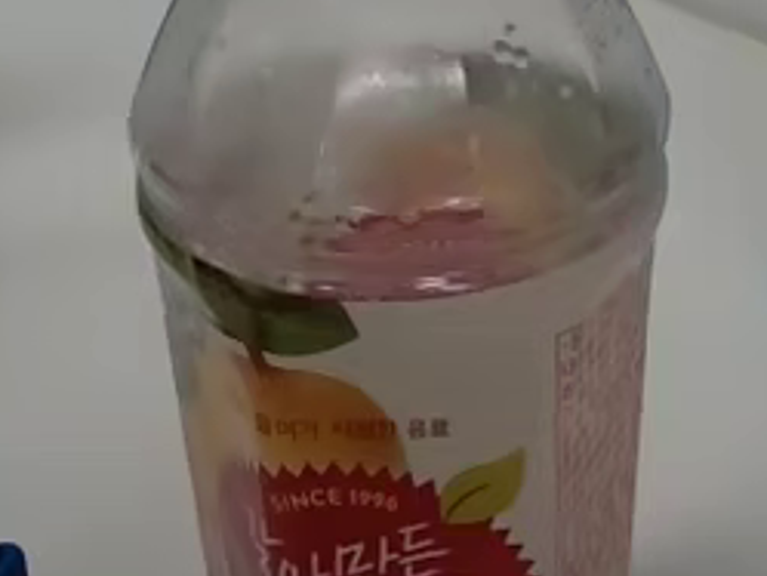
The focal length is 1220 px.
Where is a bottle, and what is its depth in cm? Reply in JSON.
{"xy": [408, 309], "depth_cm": 13.2}
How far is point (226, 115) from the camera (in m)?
0.130
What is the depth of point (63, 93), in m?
0.514
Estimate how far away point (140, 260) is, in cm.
40.0
